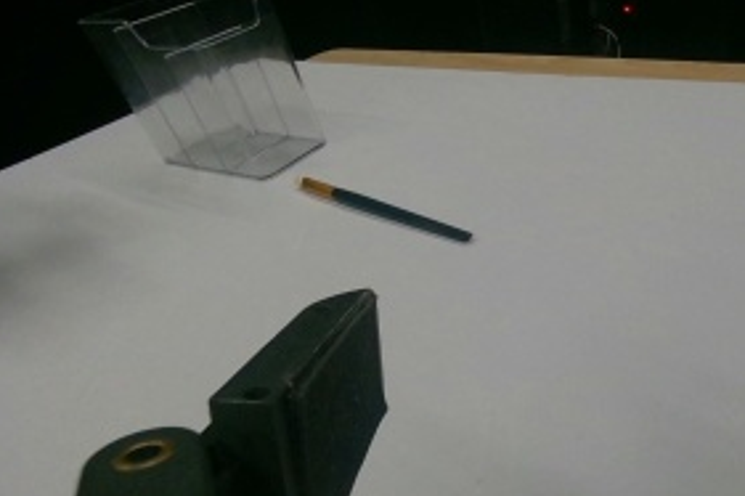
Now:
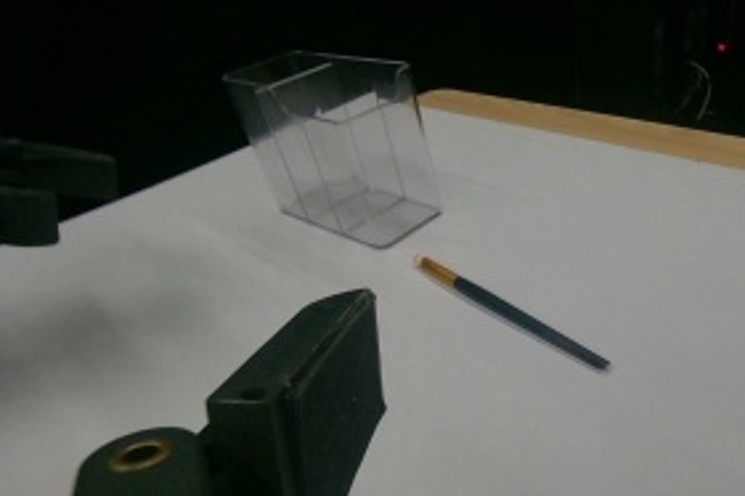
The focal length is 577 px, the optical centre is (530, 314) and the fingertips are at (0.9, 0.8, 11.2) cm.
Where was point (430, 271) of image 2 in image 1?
[310, 189]
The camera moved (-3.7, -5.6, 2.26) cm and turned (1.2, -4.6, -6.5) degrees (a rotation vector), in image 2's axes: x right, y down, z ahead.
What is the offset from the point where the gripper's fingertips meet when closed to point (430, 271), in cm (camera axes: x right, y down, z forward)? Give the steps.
Match in image 1: (310, 189)
Lens distortion: small
With the camera's turn undone = (310, 189) rotated by (-1.2, 4.6, 6.5) degrees = (377, 184)
Disparity in y = 184 - 271 = -87 px
Pixels from centre = 184 - 314 = -130 px
Depth = (focal length * move down - pixels from centre * move ahead) / disparity = (577 * (-5.6) - (-130) * 2.26) / (-87) = (-3231.2 - (-293.8)) / (-87) = -2937.4 / (-87) = 33.8 cm
Right of the camera = (x - centre x) * depth / focal length = (430 - 530) * 33.8 / 577 = -5.9 cm
Down from the camera = (y - centre y) * depth / focal length = (271 - 314) * 33.8 / 577 = -2.5 cm
Offset = (right, down, depth) - fingertips = (-5.9, -2.5, 33.8) - (0.9, 0.8, 11.2) = (-6.8, -3.3, 22.6) cm
Between the fingers? no
